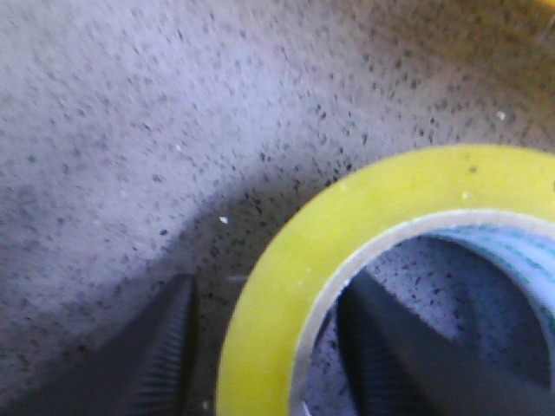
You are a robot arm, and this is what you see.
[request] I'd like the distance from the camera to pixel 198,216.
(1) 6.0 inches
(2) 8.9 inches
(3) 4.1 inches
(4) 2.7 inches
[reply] 1
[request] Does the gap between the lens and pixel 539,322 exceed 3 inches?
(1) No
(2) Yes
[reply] 2
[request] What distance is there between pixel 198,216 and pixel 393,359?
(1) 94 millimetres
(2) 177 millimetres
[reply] 1
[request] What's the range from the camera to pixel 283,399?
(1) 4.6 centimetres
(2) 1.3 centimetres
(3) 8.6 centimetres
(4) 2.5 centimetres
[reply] 3
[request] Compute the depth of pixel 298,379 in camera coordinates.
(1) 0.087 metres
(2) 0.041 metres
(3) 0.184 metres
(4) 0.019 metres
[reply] 1
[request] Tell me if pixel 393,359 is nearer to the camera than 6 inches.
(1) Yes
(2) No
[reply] 1
